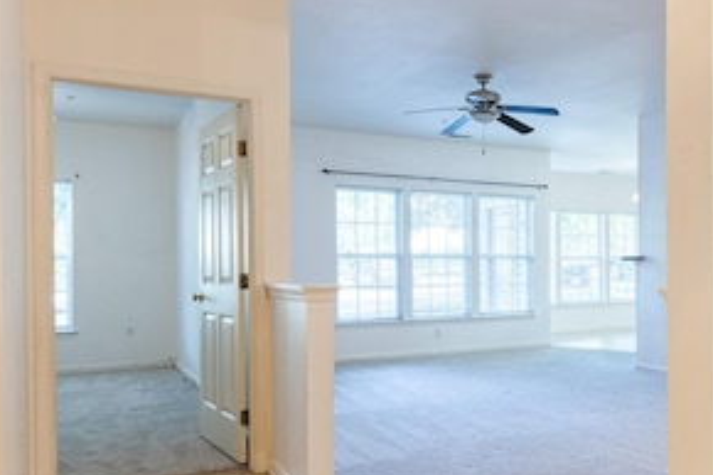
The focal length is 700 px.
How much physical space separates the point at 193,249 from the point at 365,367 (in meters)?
2.13

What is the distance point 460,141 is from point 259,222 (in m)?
5.27

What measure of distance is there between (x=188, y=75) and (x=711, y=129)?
9.32ft

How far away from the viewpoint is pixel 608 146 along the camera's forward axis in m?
8.66

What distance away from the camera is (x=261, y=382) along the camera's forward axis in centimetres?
385

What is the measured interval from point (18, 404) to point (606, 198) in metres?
9.60

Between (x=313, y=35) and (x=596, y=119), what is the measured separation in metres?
3.59

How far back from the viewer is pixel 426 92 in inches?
250

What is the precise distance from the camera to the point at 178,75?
3.82 m

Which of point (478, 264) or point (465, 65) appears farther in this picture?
point (478, 264)

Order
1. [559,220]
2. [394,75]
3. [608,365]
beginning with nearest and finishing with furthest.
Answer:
1. [394,75]
2. [608,365]
3. [559,220]

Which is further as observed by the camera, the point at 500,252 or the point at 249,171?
the point at 500,252

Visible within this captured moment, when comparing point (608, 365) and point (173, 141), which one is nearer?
point (608, 365)

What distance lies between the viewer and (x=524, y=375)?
6.71 metres

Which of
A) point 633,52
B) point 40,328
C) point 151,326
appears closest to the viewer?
point 40,328

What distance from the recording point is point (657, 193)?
6.53 metres

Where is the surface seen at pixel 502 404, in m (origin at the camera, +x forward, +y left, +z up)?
(5.30, -1.16, -1.31)

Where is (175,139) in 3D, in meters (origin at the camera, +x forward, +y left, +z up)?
(8.42, 1.88, 1.07)

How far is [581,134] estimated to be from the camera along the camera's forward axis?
7.96 metres

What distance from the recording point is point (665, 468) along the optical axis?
3338mm

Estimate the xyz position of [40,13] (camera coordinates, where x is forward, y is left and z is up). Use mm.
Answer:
(3679, 1393, 1024)

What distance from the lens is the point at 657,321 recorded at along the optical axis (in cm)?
648

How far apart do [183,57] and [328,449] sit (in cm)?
209
